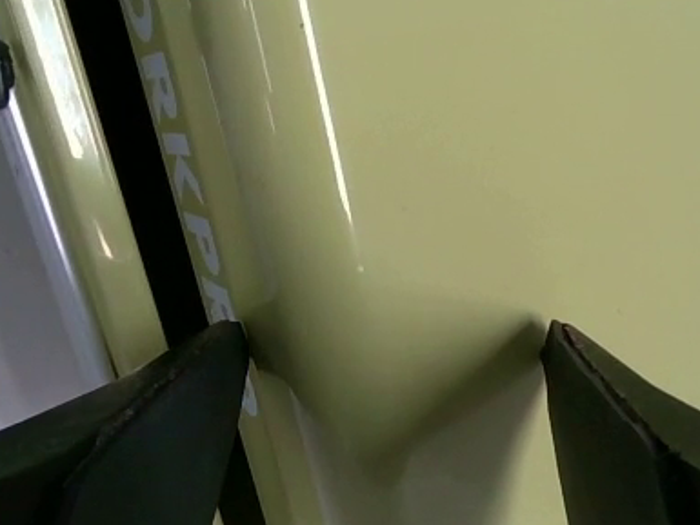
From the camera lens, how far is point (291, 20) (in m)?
0.12

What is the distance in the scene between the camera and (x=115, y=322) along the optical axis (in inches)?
6.27

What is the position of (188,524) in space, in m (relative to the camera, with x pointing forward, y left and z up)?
(0.119, 0.026, -0.043)

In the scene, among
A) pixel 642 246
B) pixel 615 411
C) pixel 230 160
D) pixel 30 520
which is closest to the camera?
pixel 30 520

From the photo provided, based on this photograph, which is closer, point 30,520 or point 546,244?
point 30,520

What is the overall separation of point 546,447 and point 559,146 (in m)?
0.07

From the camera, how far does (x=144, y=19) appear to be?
0.463 feet

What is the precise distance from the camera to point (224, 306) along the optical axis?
0.16m

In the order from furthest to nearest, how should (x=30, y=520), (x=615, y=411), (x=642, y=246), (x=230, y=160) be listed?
(x=642, y=246)
(x=230, y=160)
(x=615, y=411)
(x=30, y=520)

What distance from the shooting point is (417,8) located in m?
0.12

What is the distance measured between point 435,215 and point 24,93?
0.283ft

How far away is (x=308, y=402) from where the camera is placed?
139 millimetres

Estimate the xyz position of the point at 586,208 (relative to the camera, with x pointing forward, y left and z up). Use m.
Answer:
(0.150, -0.051, 0.012)

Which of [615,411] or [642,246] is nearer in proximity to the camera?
[615,411]

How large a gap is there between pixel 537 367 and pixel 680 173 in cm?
6.0

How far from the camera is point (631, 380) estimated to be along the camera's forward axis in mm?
106

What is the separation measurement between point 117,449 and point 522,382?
8.7 centimetres

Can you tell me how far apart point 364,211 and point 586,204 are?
54 millimetres

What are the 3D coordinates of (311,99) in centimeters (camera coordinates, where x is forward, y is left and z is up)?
(11.8, 0.6, 2.7)

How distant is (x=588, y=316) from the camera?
6.11 inches

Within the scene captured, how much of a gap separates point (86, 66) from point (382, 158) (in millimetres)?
82

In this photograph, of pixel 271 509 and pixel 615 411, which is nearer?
pixel 615 411

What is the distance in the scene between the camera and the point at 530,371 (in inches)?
5.89
